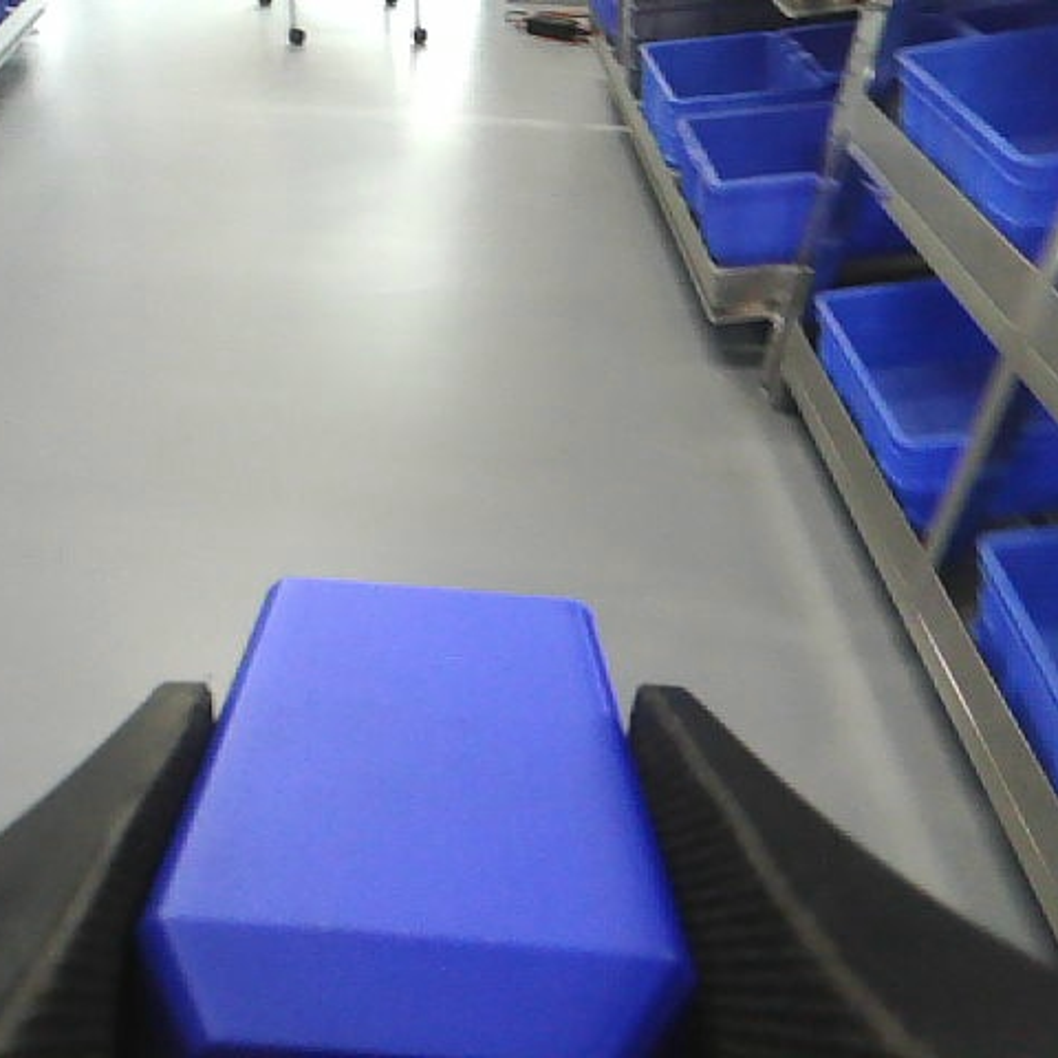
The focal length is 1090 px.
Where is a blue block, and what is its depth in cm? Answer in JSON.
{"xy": [415, 869], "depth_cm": 10.1}
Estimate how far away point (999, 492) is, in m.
1.41
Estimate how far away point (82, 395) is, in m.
2.00
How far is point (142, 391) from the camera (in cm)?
202.2
